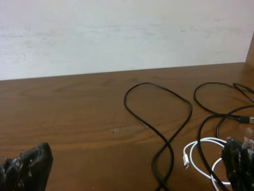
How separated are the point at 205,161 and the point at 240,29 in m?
0.554

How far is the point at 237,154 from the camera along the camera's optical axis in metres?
0.077

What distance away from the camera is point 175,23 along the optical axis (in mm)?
569

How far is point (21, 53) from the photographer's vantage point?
0.559 m

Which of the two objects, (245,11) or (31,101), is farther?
(245,11)

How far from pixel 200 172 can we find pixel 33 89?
0.500 meters

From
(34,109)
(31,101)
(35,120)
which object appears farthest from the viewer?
(31,101)

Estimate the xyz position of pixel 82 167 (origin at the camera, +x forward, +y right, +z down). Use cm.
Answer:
(28.8, -7.4, 11.9)

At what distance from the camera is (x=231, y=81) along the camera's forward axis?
1.756ft

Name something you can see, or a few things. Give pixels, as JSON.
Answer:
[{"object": "black cables", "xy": [148, 84]}, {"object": "white cable", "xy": [206, 140]}]

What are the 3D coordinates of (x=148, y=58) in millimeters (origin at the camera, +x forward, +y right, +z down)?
(619, 78, -133)

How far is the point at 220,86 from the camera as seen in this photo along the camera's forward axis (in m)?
0.507

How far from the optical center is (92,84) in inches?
21.49

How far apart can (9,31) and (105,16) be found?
0.957 ft

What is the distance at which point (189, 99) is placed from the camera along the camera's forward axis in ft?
1.478

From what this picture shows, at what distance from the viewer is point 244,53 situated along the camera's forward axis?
2.149 ft

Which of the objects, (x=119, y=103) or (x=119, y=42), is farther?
(x=119, y=42)

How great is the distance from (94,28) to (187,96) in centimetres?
35.3
